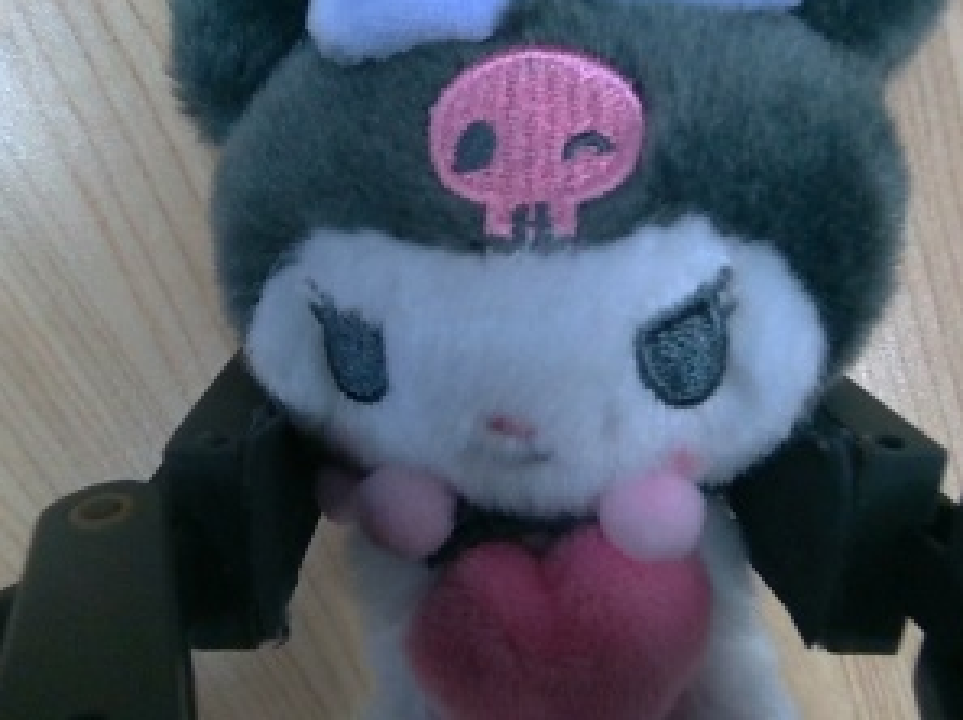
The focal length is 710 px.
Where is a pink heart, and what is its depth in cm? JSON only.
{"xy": [556, 634], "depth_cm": 6.9}
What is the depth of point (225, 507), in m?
0.071
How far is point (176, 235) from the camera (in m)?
0.108
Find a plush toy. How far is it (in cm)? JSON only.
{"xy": [562, 183], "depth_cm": 6.1}
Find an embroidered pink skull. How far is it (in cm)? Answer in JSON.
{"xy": [536, 118], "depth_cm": 6.0}
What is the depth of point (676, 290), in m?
0.064
